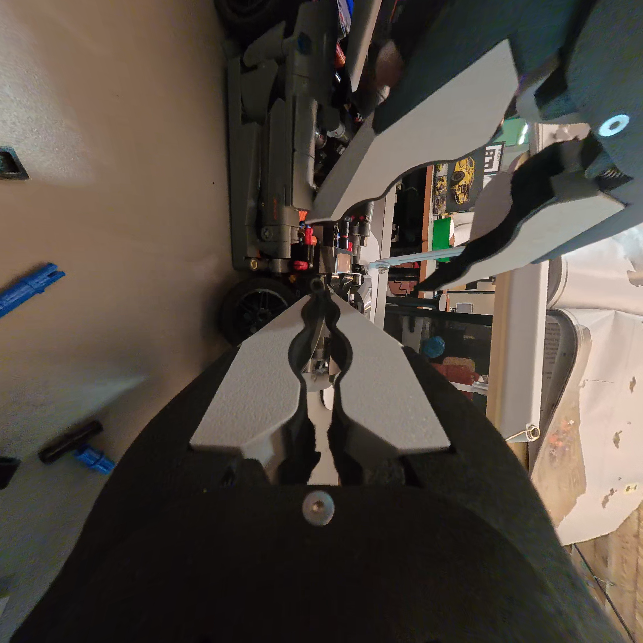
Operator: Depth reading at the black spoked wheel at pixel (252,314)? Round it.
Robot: 14 cm
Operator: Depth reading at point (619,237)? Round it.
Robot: 26 cm
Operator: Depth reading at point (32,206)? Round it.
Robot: 8 cm
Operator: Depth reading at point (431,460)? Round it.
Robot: 6 cm
